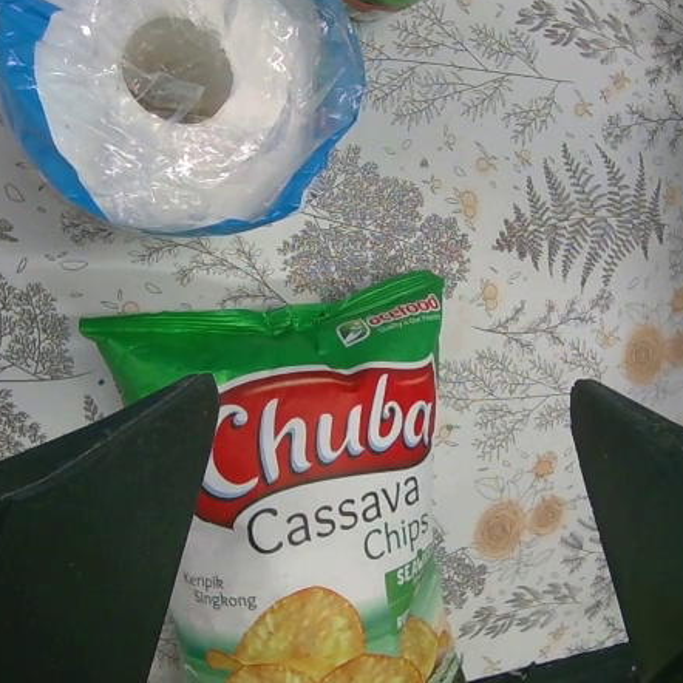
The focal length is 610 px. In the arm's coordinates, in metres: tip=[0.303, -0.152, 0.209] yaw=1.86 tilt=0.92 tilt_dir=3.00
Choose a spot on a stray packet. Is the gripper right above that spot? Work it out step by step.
Stray packet: at (308, 581)
Where the gripper would land: (243, 338)
Offset right in the image ≈ 0.017 m
Offset up in the image ≈ -0.101 m
Image right, in the arm's axes = (cos(yaw), sin(yaw)) = (cos(1.86), sin(1.86)) = (-0.285, 0.958)
Image up, in the arm's axes = (-sin(yaw), cos(yaw)) = (-0.958, -0.285)
Move = offset right × image right + offset up × image up = 0.017 × (-0.285, 0.958) + (-0.101) × (-0.958, -0.285) = (0.092, 0.045) m
Goal = tip + move = (0.303, -0.152) + (0.092, 0.045) = (0.395, -0.107) m
Distance to move = √(0.092² + 0.045²) = 0.102 m
Lined up (within 0.02 m)? 0.102 ≥ 0.02, so no
